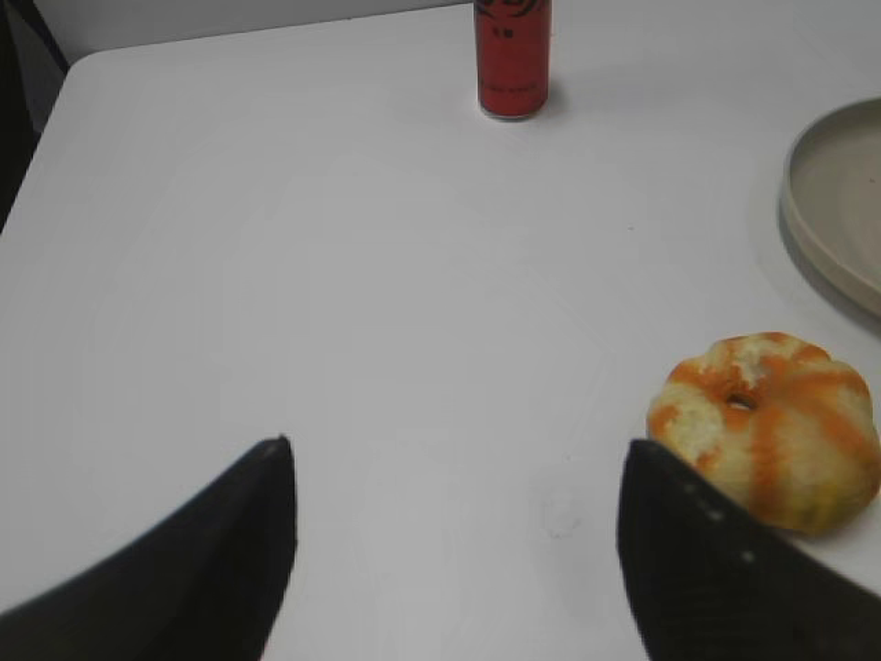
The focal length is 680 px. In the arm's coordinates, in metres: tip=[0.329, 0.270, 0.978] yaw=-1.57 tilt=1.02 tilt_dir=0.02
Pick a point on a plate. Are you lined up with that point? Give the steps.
Plate: at (830, 198)
Where the gripper would land if lowered straight down: below the picture
Offset right in the picture ≈ 0.232 m
Offset up in the picture ≈ 0.265 m
Picture right, in the arm's axes = (cos(yaw), sin(yaw)) = (cos(-1.57), sin(-1.57)) = (0.001, -1.000)
Picture up, in the arm's axes = (-sin(yaw), cos(yaw)) = (1.000, 0.001)
Move = offset right × picture right + offset up × picture up = 0.232 × (0.001, -1.000) + 0.265 × (1.000, 0.001) = (0.265, -0.232) m
Target = tip + move = (0.329, 0.270) + (0.265, -0.232) = (0.594, 0.038) m
Length of the move = √(0.265² + (-0.232)²) = 0.352 m
Lined up (within 0.02 m)? 0.352 ≥ 0.02, so no
